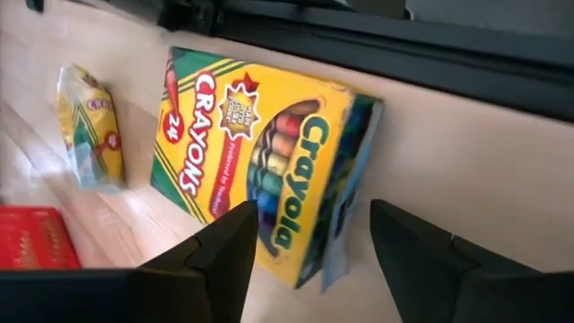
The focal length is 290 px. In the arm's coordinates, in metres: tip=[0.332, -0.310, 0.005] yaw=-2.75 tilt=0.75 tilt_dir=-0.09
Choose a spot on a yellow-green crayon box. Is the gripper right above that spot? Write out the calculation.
Yellow-green crayon box: pixel (260, 166)
Going straight down, the gripper lands at: (316, 214)
Error right in the picture ≈ -0.014 m
Error up in the picture ≈ 0.019 m
Picture right, in the arm's axes = (cos(yaw), sin(yaw)) = (cos(-2.75), sin(-2.75)) = (-0.924, -0.382)
Picture up, in the arm's axes = (-sin(yaw), cos(yaw)) = (0.382, -0.924)
Move = error right × picture right + error up × picture up = -0.014 × (-0.924, -0.382) + 0.019 × (0.382, -0.924) = (0.020, -0.012) m
Target = tip + move = (0.332, -0.310) + (0.020, -0.012) = (0.352, -0.322) m
Length of the move = √(0.020² + (-0.012)²) = 0.023 m
Lined up (within 0.02 m)? 0.023 ≥ 0.02, so no
